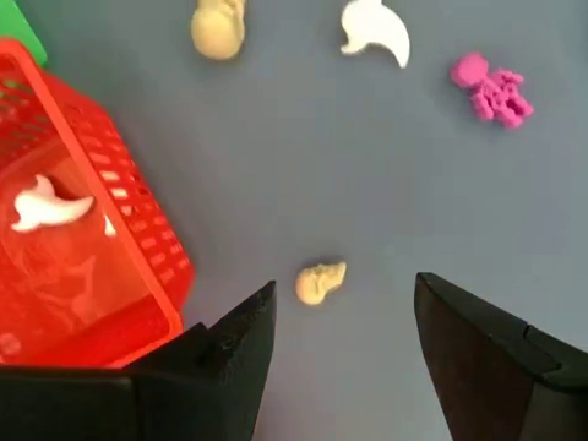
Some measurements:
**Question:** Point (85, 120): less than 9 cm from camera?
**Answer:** No.

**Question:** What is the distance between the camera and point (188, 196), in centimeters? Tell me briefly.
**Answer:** Somewhere near 18.5 cm.

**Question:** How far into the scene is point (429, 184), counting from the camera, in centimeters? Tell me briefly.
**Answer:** The camera is 17.1 cm from point (429, 184).

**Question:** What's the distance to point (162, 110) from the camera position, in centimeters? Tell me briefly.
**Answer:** 17.9 cm or so.

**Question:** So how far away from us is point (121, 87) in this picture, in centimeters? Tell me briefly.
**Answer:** Its depth is about 18.0 cm.

